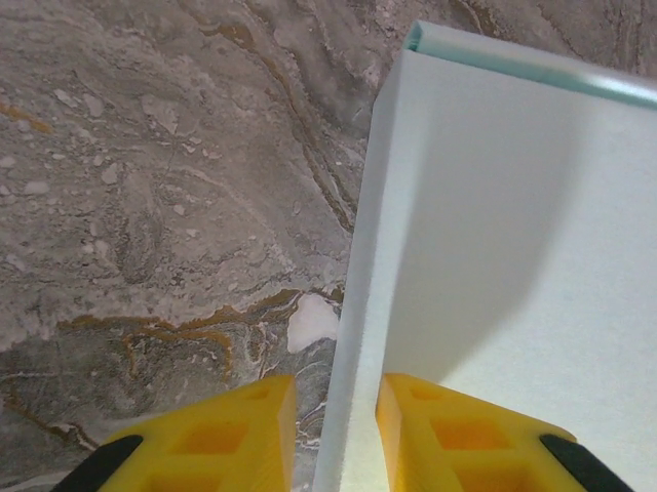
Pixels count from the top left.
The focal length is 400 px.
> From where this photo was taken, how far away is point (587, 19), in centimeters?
22.8 cm.
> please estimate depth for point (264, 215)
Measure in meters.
0.122 m.
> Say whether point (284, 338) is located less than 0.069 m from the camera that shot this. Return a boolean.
False
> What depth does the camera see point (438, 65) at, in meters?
0.116 m.
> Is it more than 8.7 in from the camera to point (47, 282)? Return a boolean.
False
